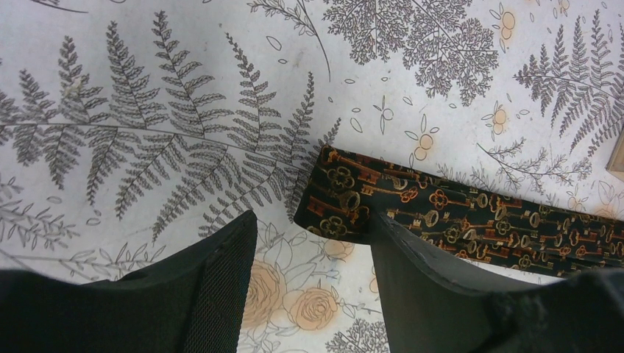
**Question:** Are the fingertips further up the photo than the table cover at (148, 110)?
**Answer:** No

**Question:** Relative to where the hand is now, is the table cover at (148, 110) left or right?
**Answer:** Left

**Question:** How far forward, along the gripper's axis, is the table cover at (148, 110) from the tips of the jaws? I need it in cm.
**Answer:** 3.2 centimetres

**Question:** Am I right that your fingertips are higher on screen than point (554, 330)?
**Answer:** Yes

